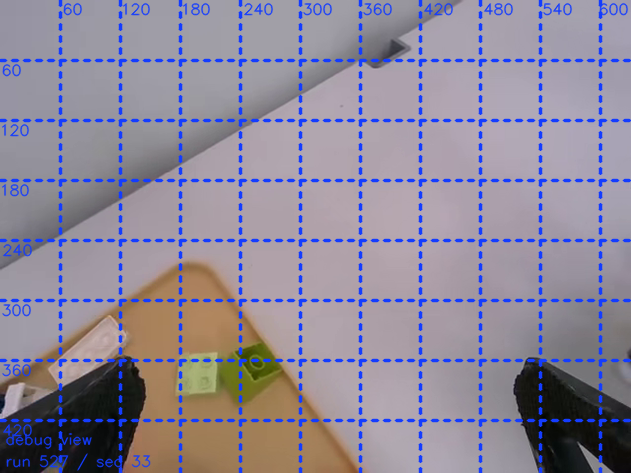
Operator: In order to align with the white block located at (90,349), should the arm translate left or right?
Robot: left
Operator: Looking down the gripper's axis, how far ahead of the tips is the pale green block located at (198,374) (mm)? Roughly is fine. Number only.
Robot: 162
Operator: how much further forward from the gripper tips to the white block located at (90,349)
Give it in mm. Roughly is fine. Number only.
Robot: 190
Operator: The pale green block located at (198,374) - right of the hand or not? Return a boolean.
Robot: false
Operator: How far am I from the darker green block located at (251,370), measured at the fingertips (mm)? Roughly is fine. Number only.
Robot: 230
